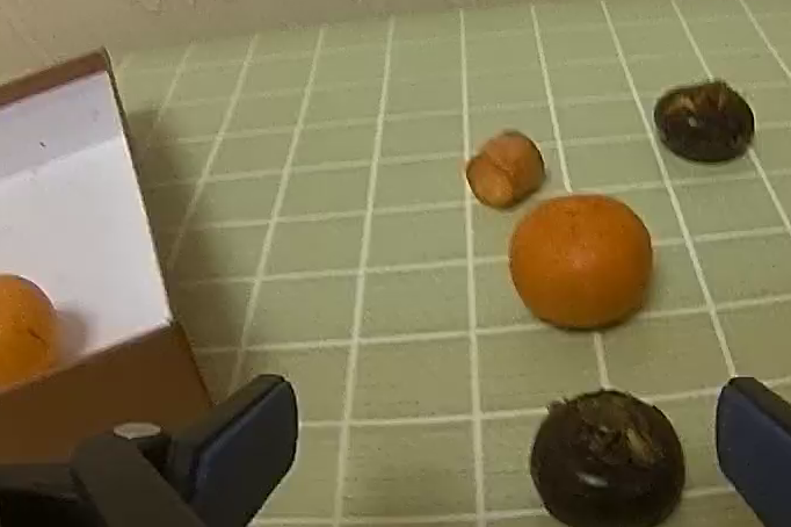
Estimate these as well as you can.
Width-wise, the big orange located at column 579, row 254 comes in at 42mm.
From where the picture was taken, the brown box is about 350mm away.
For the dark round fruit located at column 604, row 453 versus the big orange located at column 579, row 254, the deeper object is the big orange.
